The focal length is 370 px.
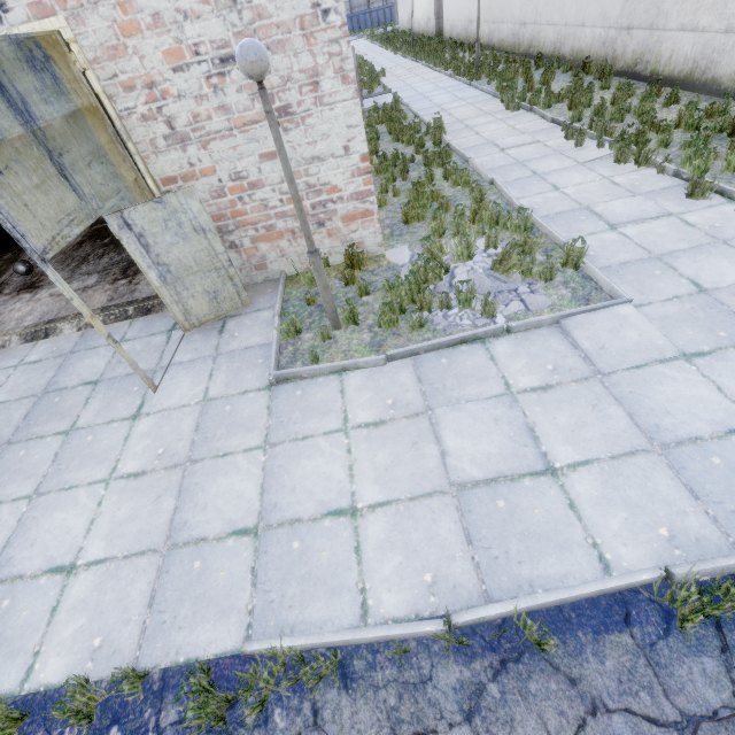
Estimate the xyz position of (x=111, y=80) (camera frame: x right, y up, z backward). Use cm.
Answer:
(-348, 390, -500)

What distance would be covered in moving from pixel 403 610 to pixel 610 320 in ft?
13.8

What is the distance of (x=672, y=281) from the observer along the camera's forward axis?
5152mm

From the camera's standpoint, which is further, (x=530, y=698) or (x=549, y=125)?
(x=549, y=125)

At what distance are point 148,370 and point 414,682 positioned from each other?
18.2ft

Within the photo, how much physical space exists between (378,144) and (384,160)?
206cm

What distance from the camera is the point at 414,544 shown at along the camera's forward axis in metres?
3.36

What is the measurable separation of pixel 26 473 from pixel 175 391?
2.04 meters

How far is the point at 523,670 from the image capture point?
2633 millimetres

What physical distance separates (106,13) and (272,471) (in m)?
5.99

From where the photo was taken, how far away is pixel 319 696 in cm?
274

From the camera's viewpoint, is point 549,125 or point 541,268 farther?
point 549,125

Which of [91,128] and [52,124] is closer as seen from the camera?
[52,124]

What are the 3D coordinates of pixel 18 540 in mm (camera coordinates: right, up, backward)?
(-3949, -1958, -4164)

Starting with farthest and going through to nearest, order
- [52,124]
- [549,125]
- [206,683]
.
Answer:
1. [549,125]
2. [52,124]
3. [206,683]

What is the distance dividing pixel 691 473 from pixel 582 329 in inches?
79.8

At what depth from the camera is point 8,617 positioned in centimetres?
358

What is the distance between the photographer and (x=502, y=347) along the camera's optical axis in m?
4.88

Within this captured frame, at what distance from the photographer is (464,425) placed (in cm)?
411

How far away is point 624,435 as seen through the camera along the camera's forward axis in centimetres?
371

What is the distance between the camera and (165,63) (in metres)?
4.95

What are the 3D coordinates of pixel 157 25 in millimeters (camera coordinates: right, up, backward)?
(-2676, 4362, -4691)

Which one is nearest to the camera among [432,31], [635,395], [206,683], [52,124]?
[206,683]
